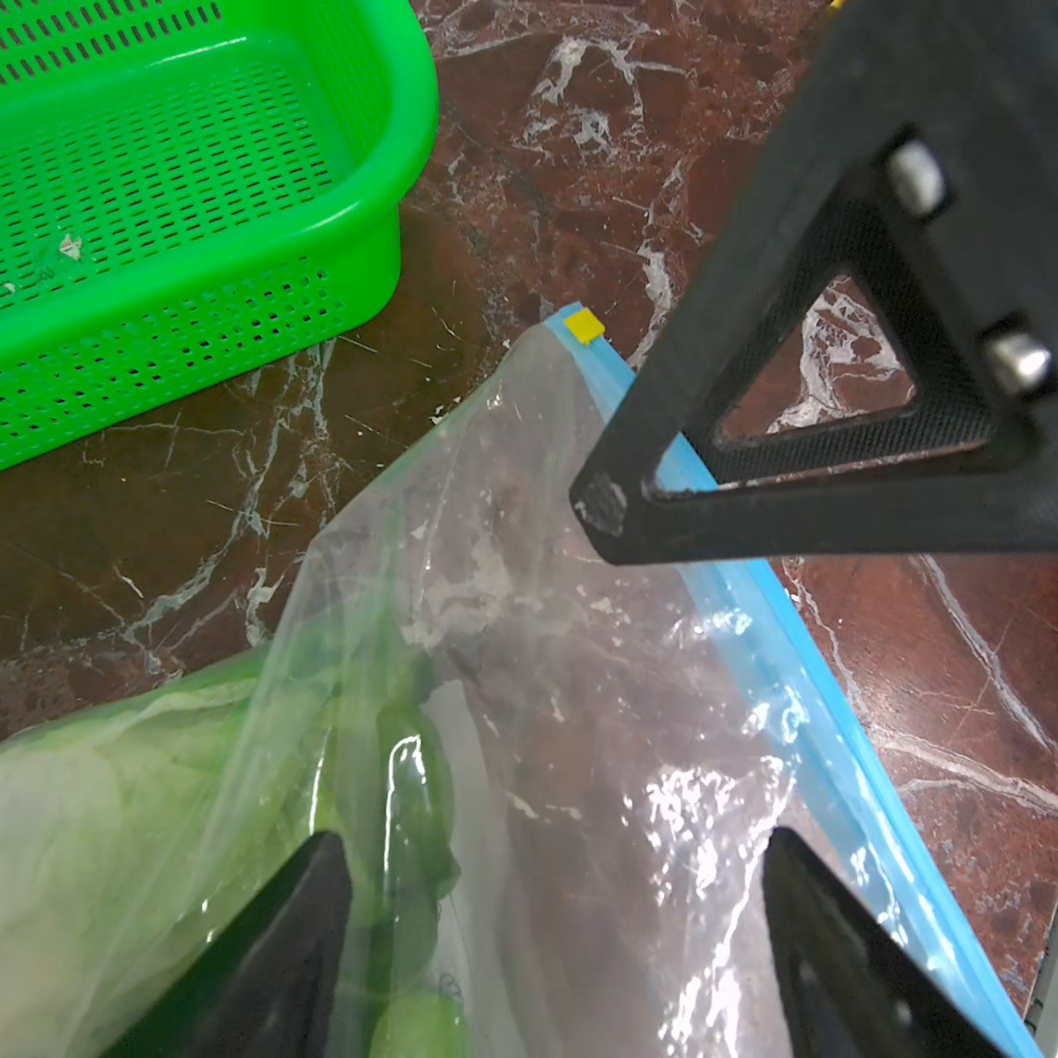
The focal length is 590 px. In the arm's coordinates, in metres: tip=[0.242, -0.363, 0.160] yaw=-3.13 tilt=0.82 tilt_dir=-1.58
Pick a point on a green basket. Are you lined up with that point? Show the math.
Green basket: pixel (53, 207)
Where the gripper would land if it went straight down: (554, 800)
Gap right in the image ≈ -0.261 m
Gap up in the image ≈ 0.269 m
Image right, in the arm's axes = (cos(yaw), sin(yaw)) = (cos(-3.13), sin(-3.13)) = (-1.000, -0.012)
Image up, in the arm's axes = (-sin(yaw), cos(yaw)) = (0.012, -1.000)
Move = gap right × image right + gap up × image up = -0.261 × (-1.000, -0.012) + 0.269 × (0.012, -1.000) = (0.264, -0.266) m
Goal = tip + move = (0.242, -0.363) + (0.264, -0.266) = (0.506, -0.629) m
Distance to move = √(0.264² + (-0.266)²) = 0.375 m
Lined up (within 0.02 m)? 0.375 ≥ 0.02, so no
